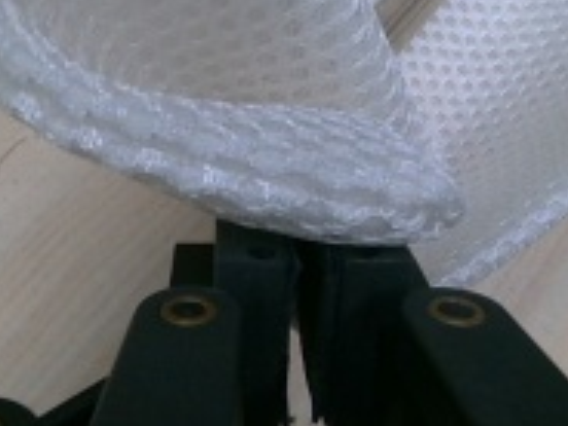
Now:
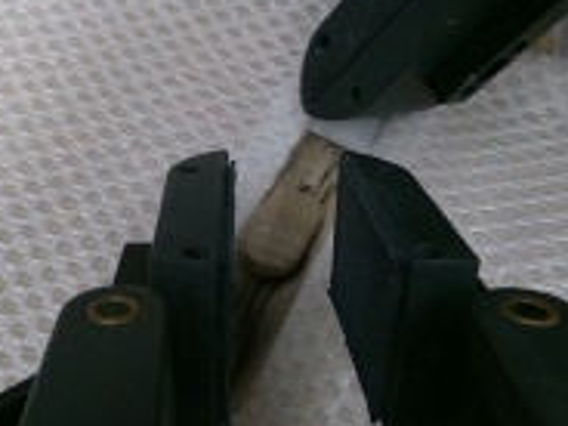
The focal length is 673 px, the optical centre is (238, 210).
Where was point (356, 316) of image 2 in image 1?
on the gripper
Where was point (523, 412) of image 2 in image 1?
on the gripper
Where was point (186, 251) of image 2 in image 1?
on the gripper
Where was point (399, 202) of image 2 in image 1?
on the gripper
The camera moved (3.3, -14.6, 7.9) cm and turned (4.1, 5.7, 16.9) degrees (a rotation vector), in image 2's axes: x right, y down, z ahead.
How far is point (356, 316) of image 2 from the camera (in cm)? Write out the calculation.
Match in image 1: it moves with the camera, so can't triangulate
Depth by eye ≈ 8.3 cm
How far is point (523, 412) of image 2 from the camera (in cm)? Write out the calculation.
Match in image 1: it moves with the camera, so can't triangulate
Depth by eye ≈ 5.5 cm
